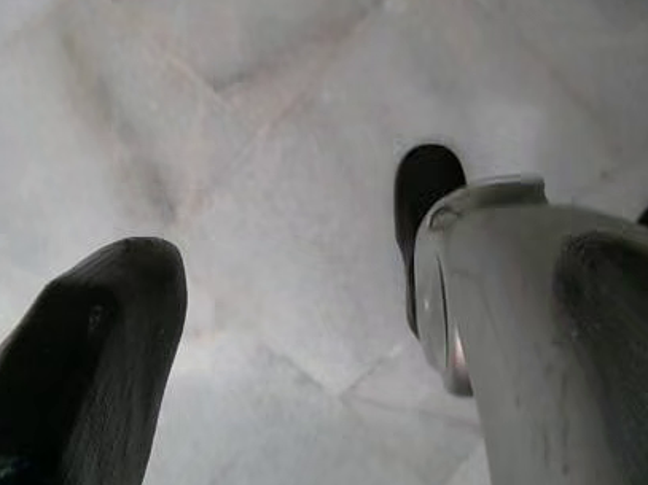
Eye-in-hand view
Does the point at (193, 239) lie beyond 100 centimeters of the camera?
no
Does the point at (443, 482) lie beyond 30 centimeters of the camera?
yes
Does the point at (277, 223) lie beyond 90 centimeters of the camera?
no
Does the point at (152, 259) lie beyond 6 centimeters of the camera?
yes
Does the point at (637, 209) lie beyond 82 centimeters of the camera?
no
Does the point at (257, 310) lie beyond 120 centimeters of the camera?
no
